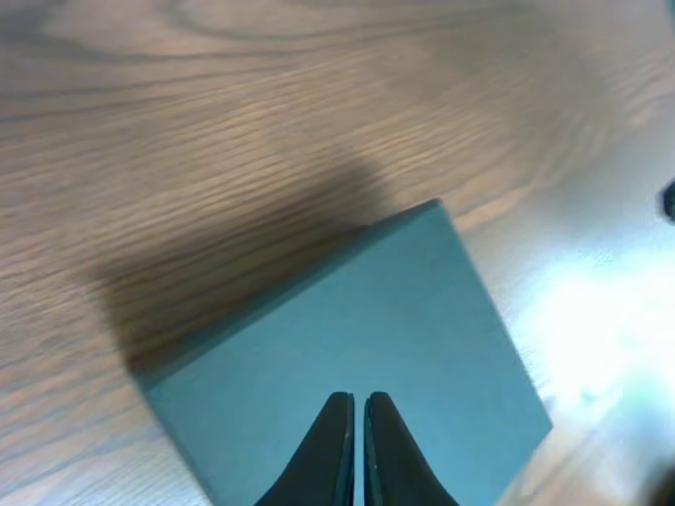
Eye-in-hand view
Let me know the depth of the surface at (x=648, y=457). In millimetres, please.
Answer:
506 millimetres.
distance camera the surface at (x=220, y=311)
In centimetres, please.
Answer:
30.1 centimetres.
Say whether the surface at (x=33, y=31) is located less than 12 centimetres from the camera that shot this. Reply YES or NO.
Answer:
NO.
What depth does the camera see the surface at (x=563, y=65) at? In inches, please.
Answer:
21.5 inches.
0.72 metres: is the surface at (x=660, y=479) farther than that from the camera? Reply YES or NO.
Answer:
NO.
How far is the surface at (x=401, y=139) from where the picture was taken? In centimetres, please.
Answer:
40.0 centimetres.
